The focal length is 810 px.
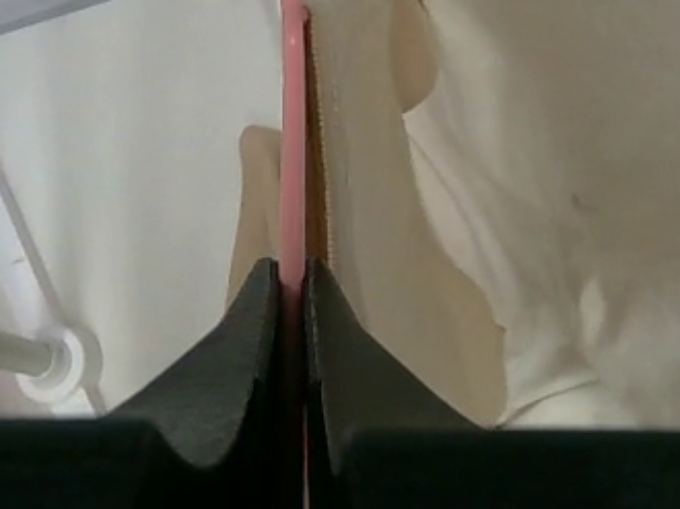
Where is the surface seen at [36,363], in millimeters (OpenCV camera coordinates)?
(-210, 75, 555)

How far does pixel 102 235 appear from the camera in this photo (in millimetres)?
631

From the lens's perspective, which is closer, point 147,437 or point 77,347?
point 147,437

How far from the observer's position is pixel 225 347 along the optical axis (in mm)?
103

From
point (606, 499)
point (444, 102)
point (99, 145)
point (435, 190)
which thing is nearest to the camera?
point (606, 499)

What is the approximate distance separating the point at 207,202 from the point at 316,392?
0.545 meters

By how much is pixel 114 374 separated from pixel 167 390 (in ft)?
1.764

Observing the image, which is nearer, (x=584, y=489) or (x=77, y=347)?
(x=584, y=489)

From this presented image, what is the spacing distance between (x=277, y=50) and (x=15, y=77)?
0.238m

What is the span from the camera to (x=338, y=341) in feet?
0.346

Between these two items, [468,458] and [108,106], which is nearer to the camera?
[468,458]

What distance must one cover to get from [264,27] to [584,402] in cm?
37.6

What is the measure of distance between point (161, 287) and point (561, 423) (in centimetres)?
29.9

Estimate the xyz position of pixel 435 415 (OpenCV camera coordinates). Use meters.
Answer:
(0.009, 0.016, 0.083)

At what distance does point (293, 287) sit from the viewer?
0.435 ft

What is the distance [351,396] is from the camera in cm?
8.8

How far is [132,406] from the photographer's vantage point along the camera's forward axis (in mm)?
85

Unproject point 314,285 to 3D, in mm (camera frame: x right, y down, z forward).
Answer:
(-4, 5, 131)

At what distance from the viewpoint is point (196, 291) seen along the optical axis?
60.6cm

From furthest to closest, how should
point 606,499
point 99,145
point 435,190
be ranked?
point 99,145 > point 435,190 > point 606,499

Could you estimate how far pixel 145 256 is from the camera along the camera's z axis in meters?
0.620

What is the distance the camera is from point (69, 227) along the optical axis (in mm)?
638

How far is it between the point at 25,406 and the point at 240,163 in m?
0.242
